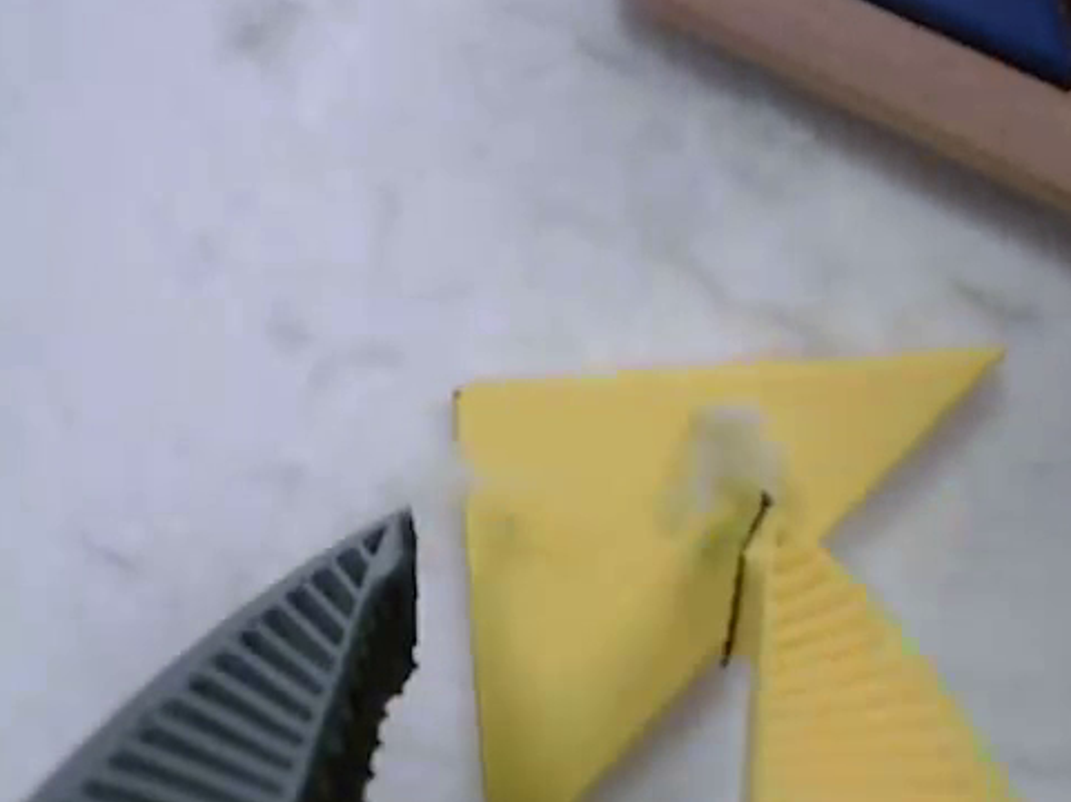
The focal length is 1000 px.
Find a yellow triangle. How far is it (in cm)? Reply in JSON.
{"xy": [595, 613], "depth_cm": 13.6}
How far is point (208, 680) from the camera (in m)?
0.095
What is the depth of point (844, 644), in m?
0.104
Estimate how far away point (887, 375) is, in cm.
12.6
